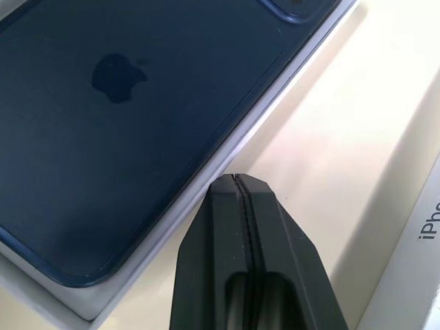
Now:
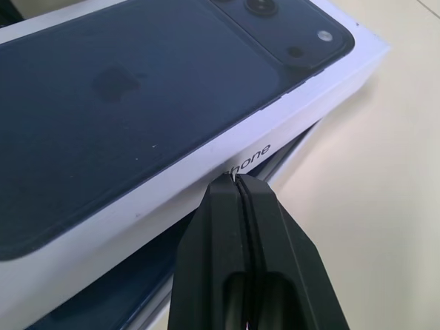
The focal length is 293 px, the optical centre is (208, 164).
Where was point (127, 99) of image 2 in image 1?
moved
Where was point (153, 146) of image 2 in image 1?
moved
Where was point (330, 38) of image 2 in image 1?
out of view
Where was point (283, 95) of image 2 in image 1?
moved
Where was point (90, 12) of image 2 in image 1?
out of view
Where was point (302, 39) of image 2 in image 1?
out of view
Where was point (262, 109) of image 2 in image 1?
moved
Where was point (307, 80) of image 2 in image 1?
moved
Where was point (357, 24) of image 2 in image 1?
out of view
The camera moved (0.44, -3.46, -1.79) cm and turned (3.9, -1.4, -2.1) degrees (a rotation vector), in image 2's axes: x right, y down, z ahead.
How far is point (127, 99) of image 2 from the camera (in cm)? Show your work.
In image 1: it moved, so can't triangulate
Depth by eye ≈ 9.5 cm
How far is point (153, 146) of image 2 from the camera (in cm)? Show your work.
In image 1: it moved, so can't triangulate
Depth by eye ≈ 8.9 cm
